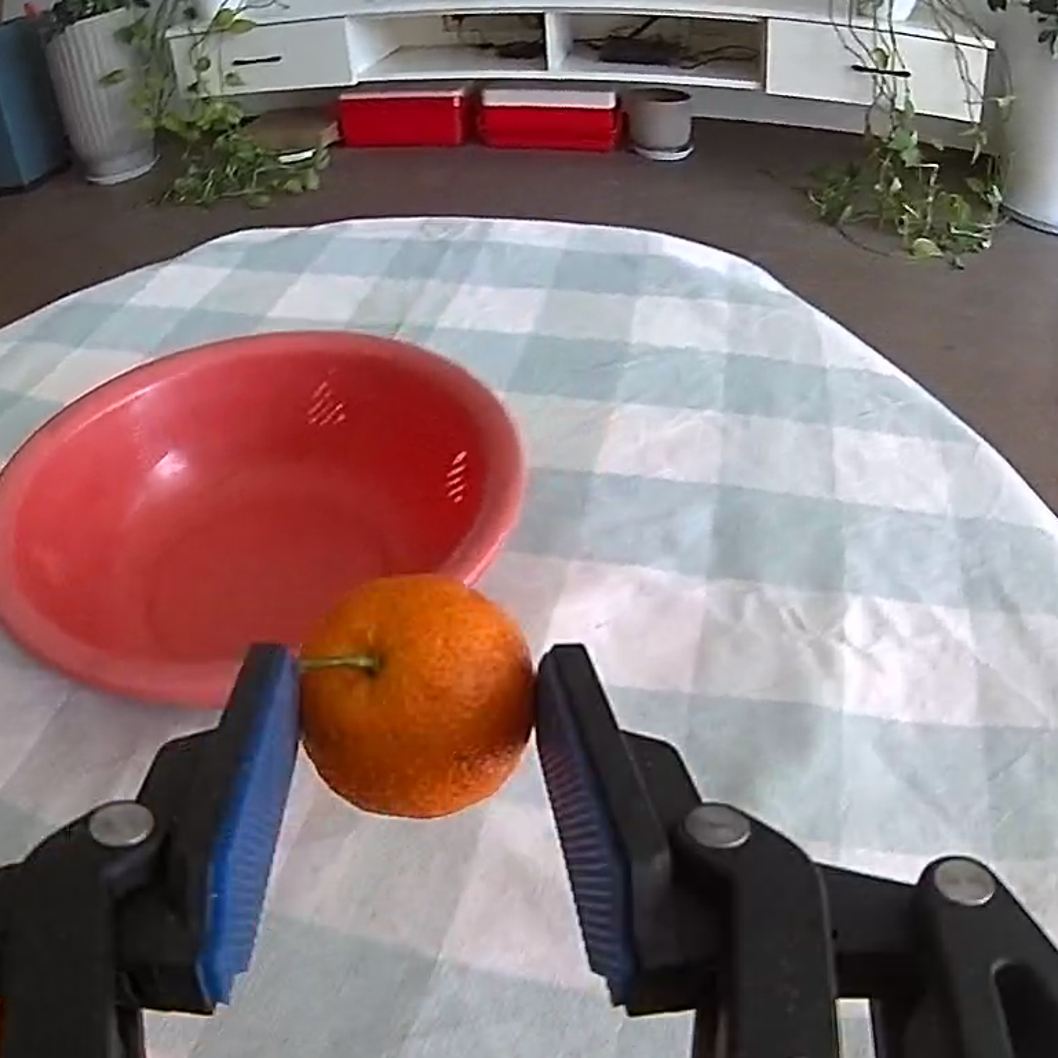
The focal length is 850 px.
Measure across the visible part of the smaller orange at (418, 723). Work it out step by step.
Physical size: about 3.7 cm
Endpoints: (414, 573), (421, 818)
Size in the image = sqrt((421 - 414)^2 + (818 - 573)^2) = 245 px
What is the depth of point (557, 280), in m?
0.497
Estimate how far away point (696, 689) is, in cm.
26.3
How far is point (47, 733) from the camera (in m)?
0.274
